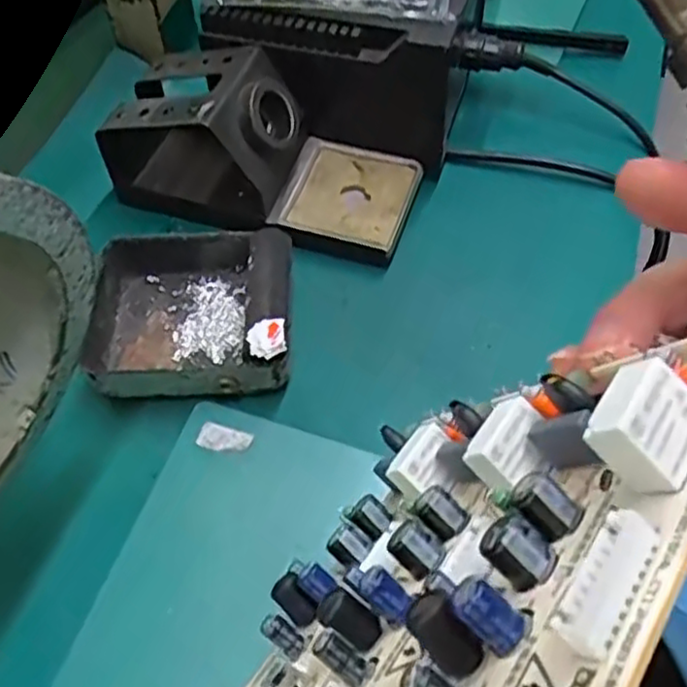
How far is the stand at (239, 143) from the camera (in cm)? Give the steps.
Edges: (108, 116), (417, 190)
Actual span: about 17.1 cm
Apparent span = sqrt((417 - 108)^2 + (190 - 116)^2) = 318 px
Focal length: about 700 px
Depth = focal length * actual span / apparent span = 700 * 17.1 / 318 = 37.6 cm
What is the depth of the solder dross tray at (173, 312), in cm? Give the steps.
Edges: (90, 317), (290, 317)
Actual span: about 9.5 cm
Apparent span = 290 - 90 = 200 px
Depth = focal length * actual span / apparent span = 700 * 9.5 / 200 = 33.2 cm
